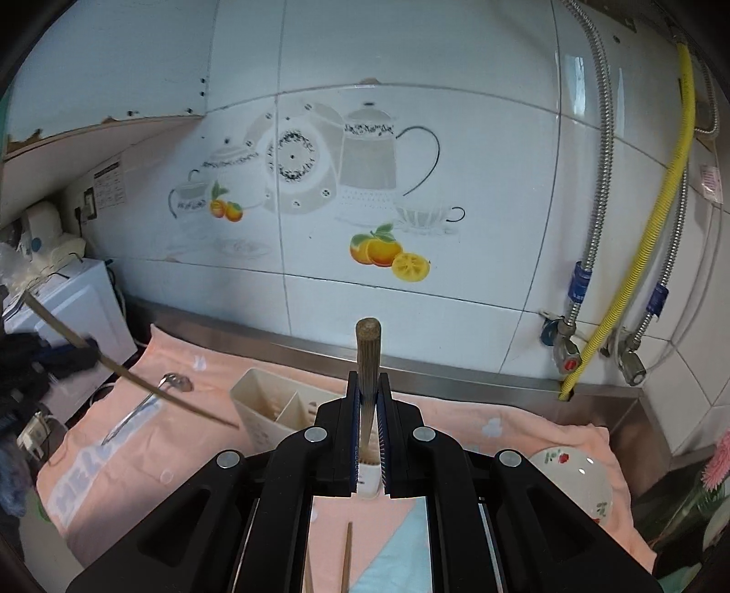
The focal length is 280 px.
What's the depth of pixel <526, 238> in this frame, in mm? 276mm
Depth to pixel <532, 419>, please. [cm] 35.4cm
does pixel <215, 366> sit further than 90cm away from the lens no
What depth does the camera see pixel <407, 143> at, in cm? 26.0cm
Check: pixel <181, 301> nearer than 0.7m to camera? yes
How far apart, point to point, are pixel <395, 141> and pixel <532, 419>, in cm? 42.8cm
